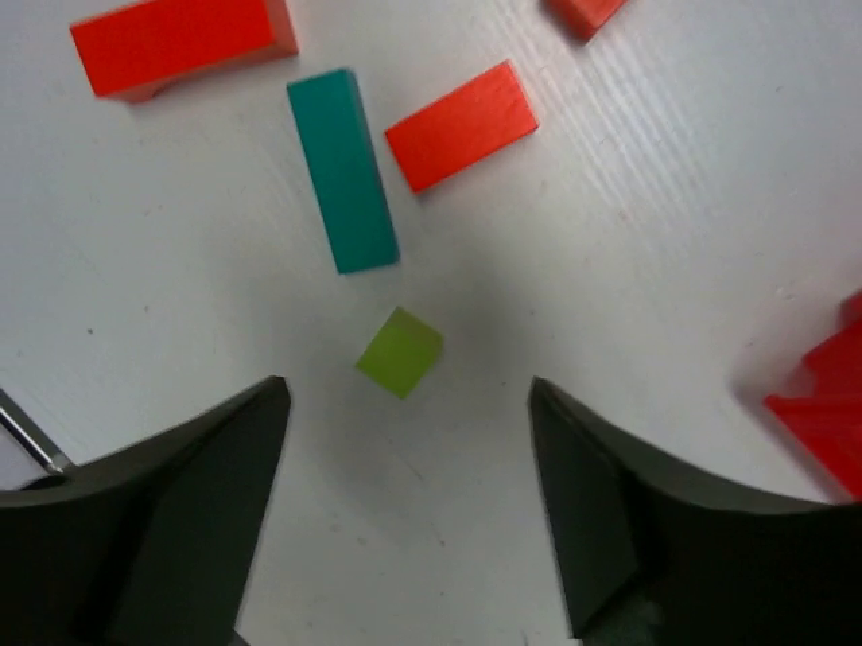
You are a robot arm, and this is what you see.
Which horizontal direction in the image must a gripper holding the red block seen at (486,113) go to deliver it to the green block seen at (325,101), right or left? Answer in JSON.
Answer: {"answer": "left"}
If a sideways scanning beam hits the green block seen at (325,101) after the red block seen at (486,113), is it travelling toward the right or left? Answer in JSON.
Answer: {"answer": "left"}
